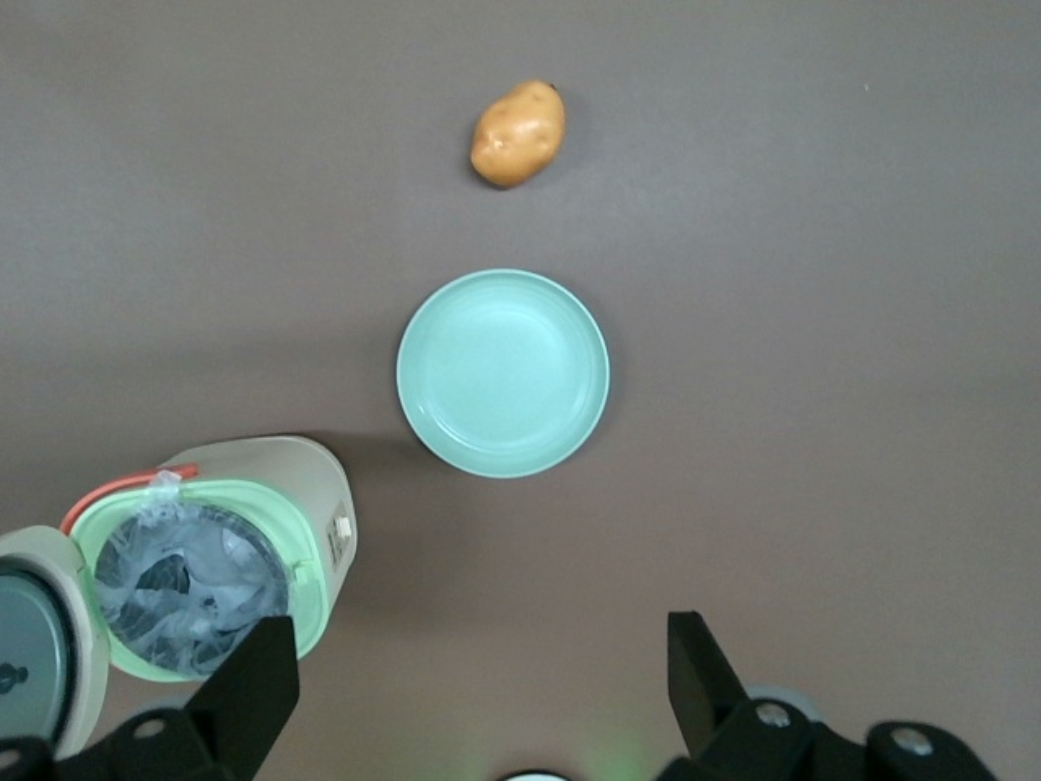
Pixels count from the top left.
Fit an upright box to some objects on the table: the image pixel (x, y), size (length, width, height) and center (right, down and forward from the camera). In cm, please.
1. turquoise plate: [501, 373], [19.6, 19.6, 1.8], [-1.6, -1.5, 60.9] cm

